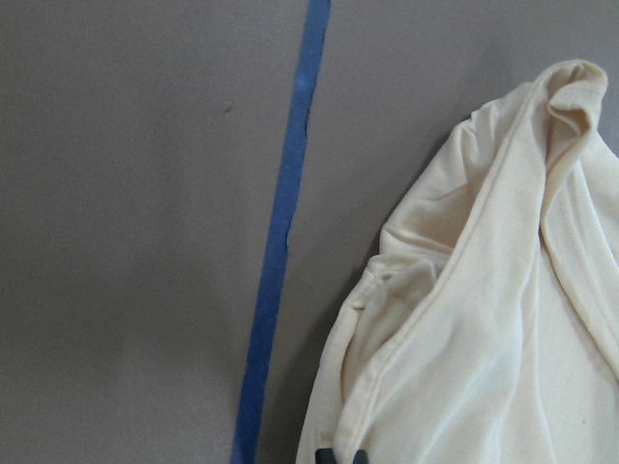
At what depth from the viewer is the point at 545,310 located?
24.7cm

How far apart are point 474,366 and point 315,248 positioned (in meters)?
0.076

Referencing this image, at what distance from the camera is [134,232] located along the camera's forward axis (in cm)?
14.8

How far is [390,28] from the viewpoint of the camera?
0.191 metres

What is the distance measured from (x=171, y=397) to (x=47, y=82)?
0.109 m

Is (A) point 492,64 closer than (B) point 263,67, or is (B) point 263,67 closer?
(B) point 263,67

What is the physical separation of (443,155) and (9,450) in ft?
0.635

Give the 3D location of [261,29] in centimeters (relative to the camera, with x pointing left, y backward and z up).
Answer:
(1.8, -16.4, 7.5)

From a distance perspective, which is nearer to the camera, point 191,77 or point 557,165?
point 191,77

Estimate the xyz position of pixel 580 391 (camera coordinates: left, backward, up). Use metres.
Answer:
(-0.165, -0.273, -0.096)

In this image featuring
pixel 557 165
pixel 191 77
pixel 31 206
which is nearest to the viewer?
pixel 31 206

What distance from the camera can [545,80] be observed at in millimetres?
197

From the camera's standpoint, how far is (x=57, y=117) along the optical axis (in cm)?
13.4

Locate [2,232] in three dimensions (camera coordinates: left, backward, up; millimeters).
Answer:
(89, -129, 1)

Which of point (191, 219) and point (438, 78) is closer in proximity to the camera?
point (191, 219)

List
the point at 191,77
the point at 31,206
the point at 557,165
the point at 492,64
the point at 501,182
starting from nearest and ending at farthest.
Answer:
the point at 31,206 < the point at 191,77 < the point at 501,182 < the point at 557,165 < the point at 492,64

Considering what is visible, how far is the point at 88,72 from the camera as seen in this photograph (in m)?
0.137

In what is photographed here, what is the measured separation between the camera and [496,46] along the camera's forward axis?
0.223 m

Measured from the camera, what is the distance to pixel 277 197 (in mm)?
172

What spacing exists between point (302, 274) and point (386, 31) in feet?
0.354

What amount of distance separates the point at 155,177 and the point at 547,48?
21.9cm

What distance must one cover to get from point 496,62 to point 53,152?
202mm

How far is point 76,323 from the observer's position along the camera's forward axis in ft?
0.464
